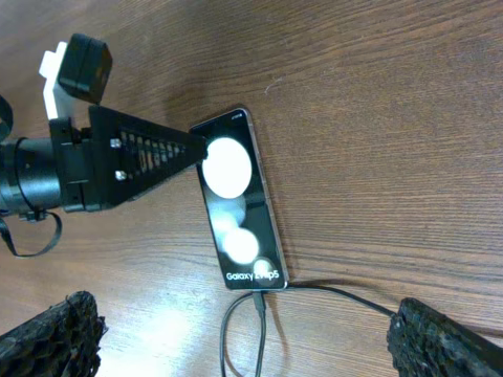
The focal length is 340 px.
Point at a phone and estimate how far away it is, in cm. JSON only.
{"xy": [244, 229], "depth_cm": 31.7}
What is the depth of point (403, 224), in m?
0.249
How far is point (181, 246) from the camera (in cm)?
38.0
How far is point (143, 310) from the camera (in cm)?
43.7
